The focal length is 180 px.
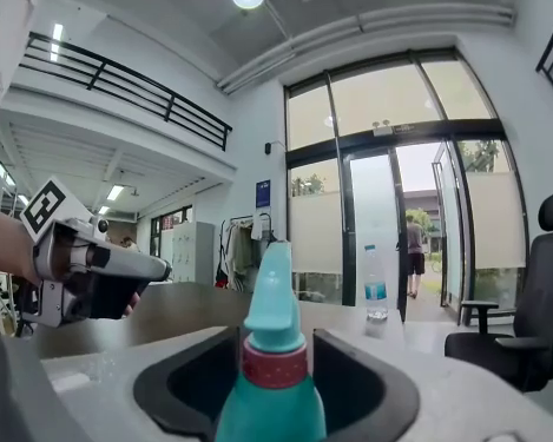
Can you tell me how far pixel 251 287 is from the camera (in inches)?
106.20

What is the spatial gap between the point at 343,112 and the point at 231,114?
2403 millimetres

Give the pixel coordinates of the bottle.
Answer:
(268,410)

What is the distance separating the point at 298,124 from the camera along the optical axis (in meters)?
3.116

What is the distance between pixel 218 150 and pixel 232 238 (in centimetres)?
162.3

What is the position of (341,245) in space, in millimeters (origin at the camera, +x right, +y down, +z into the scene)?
(925, 342, 2442)

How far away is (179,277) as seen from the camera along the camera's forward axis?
10.582ft

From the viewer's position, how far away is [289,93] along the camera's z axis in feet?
11.077

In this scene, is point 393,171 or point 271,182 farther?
point 271,182

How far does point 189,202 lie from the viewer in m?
4.261

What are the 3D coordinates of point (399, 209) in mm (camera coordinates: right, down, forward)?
(1586, -185, 2069)

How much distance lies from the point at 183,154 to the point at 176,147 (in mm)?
148

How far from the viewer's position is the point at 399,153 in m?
2.219

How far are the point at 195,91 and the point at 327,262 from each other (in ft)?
13.047

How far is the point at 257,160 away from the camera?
3.098 m

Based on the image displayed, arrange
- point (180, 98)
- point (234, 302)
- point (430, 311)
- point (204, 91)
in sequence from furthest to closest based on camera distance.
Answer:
point (204, 91), point (180, 98), point (430, 311), point (234, 302)

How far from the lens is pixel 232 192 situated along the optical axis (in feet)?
10.846

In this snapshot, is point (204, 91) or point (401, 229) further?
point (204, 91)
